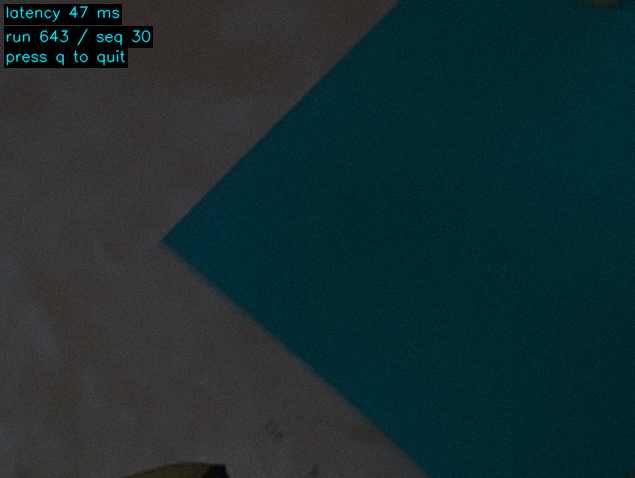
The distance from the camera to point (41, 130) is 26.6 cm.
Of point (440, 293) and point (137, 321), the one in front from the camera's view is point (440, 293).
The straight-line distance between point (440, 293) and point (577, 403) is 3.3 cm.
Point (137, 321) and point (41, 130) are 6.6 cm apart.
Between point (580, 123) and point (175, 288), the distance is 10.9 cm.
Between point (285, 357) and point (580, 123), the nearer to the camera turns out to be point (580, 123).
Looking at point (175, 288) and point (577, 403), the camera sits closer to point (577, 403).
